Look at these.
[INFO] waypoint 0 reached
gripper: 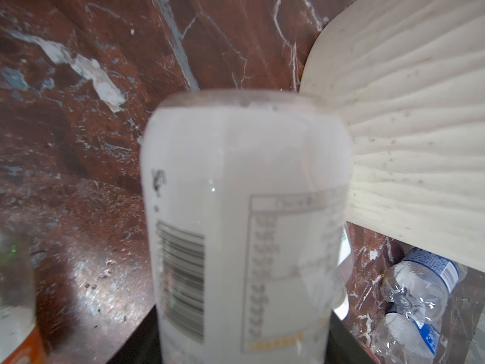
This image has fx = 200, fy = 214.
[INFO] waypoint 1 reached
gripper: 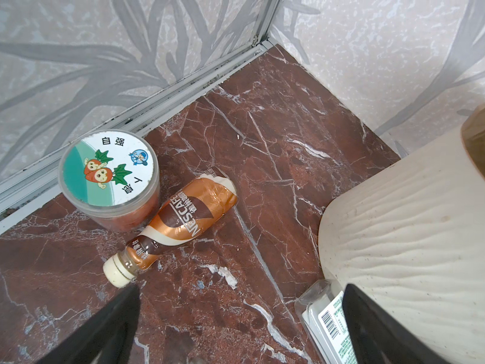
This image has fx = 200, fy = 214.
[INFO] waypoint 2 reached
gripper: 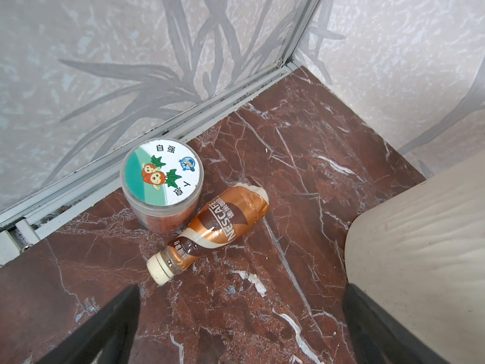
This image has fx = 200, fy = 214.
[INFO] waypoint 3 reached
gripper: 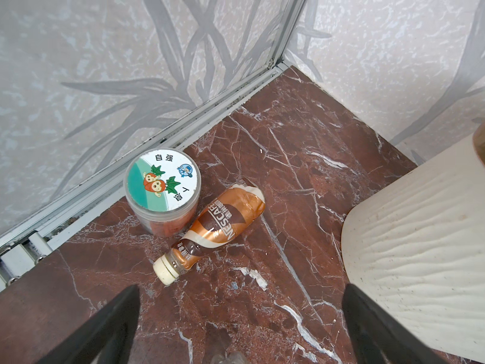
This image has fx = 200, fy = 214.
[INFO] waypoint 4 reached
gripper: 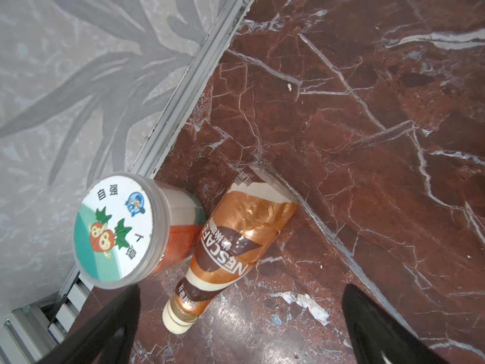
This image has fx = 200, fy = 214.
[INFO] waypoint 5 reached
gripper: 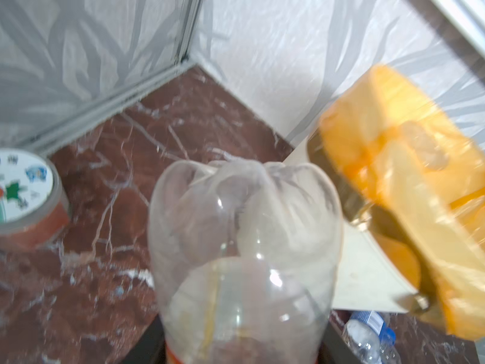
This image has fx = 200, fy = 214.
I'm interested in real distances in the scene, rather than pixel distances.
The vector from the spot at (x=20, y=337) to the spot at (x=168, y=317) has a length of 27.9 cm.
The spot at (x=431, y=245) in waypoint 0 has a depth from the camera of 14.3 cm.
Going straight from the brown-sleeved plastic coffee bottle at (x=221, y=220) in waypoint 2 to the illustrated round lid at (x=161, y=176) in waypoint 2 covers 8.4 cm.
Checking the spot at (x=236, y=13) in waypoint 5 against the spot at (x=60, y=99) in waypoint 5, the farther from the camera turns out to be the spot at (x=236, y=13) in waypoint 5.
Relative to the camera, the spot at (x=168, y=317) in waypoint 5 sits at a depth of 7.1 cm.
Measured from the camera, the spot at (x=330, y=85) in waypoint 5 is 50.1 cm away.
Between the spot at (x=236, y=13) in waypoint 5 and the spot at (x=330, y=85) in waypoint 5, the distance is 27.8 cm.
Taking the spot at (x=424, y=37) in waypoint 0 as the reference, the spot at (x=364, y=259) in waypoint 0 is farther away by 16.4 cm.
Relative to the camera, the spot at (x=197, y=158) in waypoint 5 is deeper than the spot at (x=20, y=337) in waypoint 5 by 21.1 cm.
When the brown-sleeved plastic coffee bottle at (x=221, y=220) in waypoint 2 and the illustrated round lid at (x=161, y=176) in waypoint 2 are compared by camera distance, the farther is the brown-sleeved plastic coffee bottle.
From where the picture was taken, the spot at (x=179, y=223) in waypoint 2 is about 25.3 cm away.
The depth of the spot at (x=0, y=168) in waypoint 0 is 10.3 cm.
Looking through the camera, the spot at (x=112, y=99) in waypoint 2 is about 28.3 cm away.
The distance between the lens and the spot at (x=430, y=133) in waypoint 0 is 10.5 cm.
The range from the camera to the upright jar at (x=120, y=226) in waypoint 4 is 15.5 cm.
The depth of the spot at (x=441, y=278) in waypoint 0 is 25.8 cm.
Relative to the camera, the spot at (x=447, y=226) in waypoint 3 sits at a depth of 20.4 cm.
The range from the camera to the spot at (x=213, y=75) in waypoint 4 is 25.8 cm.
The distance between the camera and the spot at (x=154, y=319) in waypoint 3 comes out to 24.6 cm.
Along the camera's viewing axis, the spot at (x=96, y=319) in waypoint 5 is 24.9 cm out.
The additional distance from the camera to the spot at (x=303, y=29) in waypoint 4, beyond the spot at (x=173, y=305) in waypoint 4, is 4.6 cm.
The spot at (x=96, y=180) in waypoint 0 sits 12.3 cm from the camera.
